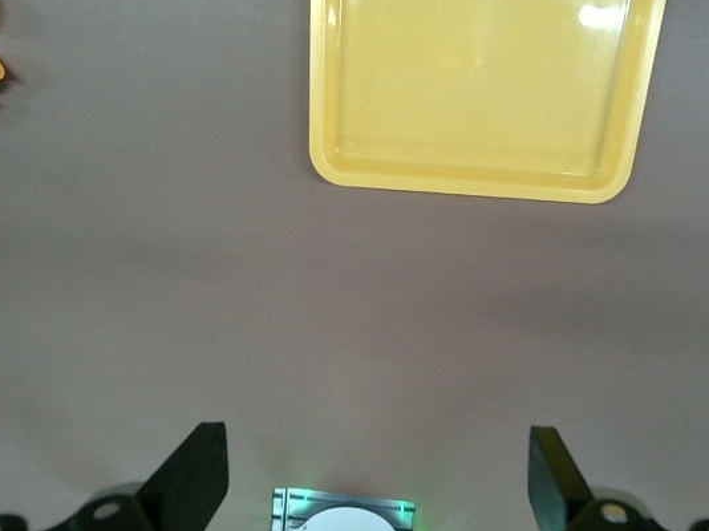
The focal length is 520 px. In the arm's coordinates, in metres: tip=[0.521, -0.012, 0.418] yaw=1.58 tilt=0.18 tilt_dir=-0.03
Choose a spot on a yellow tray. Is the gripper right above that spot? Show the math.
Yellow tray: at (482, 56)
Going straight down, the gripper lands at: (404, 191)
Offset right in the picture ~ 0.082 m
Offset up in the picture ~ 0.138 m
Picture right, in the arm's axes = (cos(yaw), sin(yaw)) = (cos(1.58), sin(1.58)) = (-0.009, 1.000)
Picture up, in the arm's axes = (-sin(yaw), cos(yaw)) = (-1.000, -0.009)
Move = offset right * picture right + offset up * picture up = 0.082 * (-0.009, 1.000) + 0.138 * (-1.000, -0.009) = (-0.139, 0.081) m
New position = tip + move = (0.521, -0.012) + (-0.139, 0.081) = (0.382, 0.069) m
Distance to move = sqrt((-0.139)**2 + 0.081**2) = 0.161 m
Lined up (within 0.02 m)? 0.161 >= 0.02, so no
